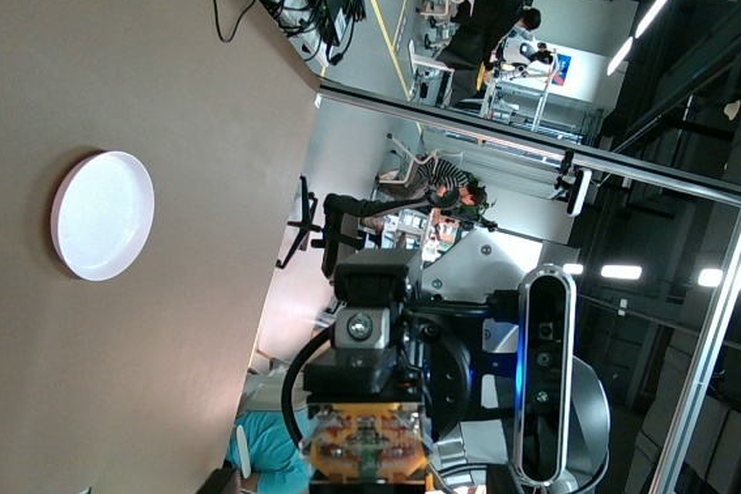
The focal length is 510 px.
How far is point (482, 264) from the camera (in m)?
0.373
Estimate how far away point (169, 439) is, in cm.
111.9
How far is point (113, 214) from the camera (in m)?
0.725
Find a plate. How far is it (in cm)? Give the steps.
Pixel: (103, 204)
Edges: (102, 153), (102, 280)
Size in pixels = 280 − 153 = 127 px
True size ≈ 18.4 cm
Depth = focal length × true size ÷ size in pixels = 510 × 18.4 ÷ 127 = 73.9 cm
